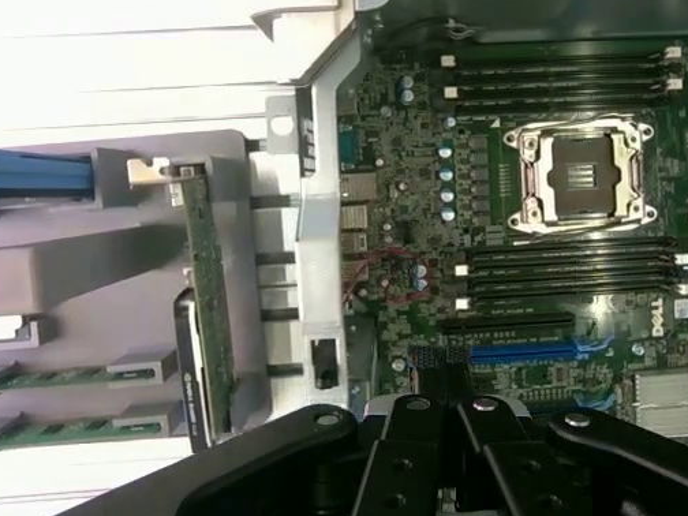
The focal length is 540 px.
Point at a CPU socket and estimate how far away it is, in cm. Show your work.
Pixel: (579, 164)
Edges: (520, 177), (642, 172)
Span in the image = √((642 − 520)² + (177 − 172)²) = 122 px
True span ≈ 8.3 cm
Depth = focal length × true span ÷ span in the image = 540 × 8.3 ÷ 122 = 36.7 cm
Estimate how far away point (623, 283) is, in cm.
36.7
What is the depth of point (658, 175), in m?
0.368
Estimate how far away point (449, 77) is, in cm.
35.0
